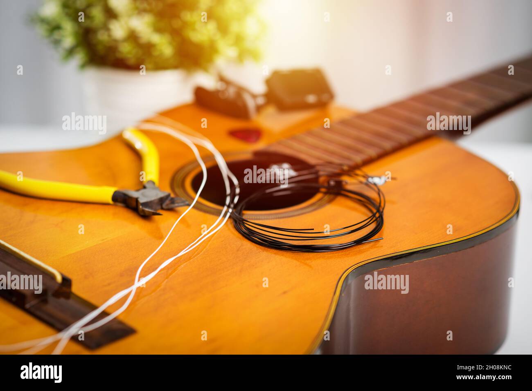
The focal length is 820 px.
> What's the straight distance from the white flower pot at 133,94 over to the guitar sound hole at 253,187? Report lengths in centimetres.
36.4
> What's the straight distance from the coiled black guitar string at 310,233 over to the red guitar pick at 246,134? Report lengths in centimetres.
18.8
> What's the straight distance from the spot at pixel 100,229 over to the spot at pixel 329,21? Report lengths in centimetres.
63.7
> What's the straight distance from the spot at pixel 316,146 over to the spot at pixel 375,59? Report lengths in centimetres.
48.2
